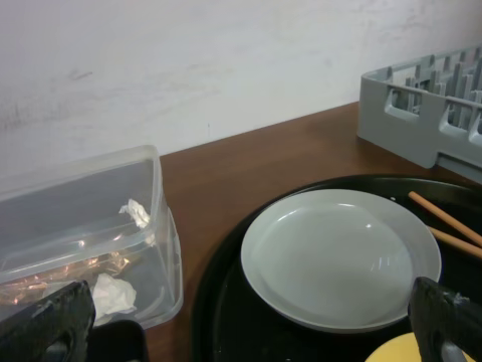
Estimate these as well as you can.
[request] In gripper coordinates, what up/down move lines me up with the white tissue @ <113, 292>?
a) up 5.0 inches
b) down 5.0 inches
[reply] b)
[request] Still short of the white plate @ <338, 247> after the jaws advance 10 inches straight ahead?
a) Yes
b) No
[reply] b)
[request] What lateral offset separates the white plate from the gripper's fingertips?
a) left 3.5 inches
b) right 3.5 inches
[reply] b)
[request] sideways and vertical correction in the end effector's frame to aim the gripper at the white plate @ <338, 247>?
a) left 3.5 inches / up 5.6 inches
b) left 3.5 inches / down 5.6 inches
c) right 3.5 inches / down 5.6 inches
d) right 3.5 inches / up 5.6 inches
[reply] c)
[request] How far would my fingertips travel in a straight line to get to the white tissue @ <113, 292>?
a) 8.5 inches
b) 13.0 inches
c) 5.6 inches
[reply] a)
